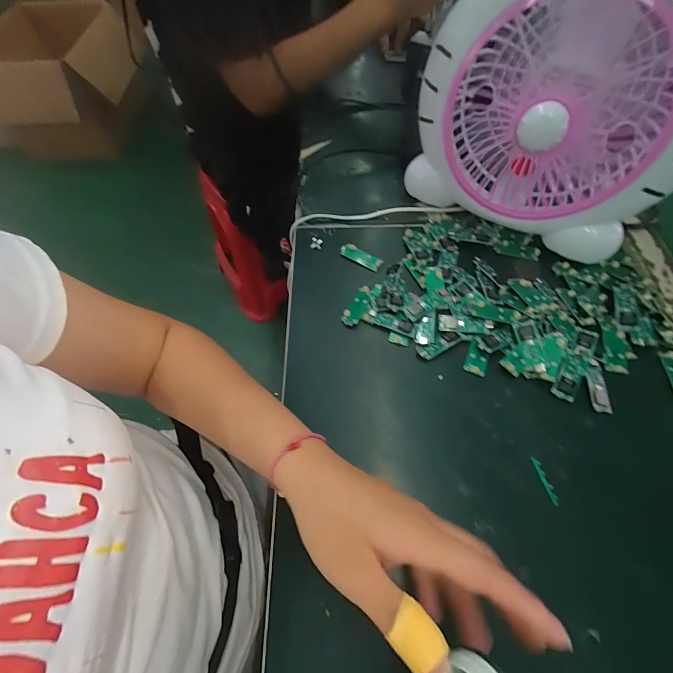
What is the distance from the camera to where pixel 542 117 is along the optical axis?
288 mm

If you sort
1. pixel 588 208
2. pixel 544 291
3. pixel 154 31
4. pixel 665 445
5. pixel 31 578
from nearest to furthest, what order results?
pixel 31 578 → pixel 665 445 → pixel 588 208 → pixel 544 291 → pixel 154 31

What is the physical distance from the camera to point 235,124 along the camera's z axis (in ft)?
2.198

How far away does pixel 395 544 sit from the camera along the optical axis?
0.571 feet

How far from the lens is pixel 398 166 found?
0.470 metres

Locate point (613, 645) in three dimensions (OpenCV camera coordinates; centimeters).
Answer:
(21.3, 23.8, 26.4)

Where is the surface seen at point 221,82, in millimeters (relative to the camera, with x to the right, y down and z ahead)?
(-201, -443, 598)

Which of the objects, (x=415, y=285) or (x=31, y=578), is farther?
(x=415, y=285)

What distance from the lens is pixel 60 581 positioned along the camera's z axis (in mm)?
142

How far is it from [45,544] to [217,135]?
780 mm

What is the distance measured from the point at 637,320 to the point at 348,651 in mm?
441

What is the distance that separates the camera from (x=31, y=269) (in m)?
0.209

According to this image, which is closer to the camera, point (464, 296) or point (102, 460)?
point (102, 460)

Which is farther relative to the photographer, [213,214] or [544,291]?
[213,214]

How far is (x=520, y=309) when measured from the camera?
0.359m

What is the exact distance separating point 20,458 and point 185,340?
17.4cm

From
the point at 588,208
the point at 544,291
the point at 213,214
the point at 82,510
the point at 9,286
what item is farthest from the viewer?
the point at 213,214

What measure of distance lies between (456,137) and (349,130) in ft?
0.830

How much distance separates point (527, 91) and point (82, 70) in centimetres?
201.1

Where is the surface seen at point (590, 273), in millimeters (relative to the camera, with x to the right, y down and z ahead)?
(276, -69, 373)

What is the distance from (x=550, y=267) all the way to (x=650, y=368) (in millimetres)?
137

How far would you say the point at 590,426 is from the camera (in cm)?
30.3

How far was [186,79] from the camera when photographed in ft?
2.106
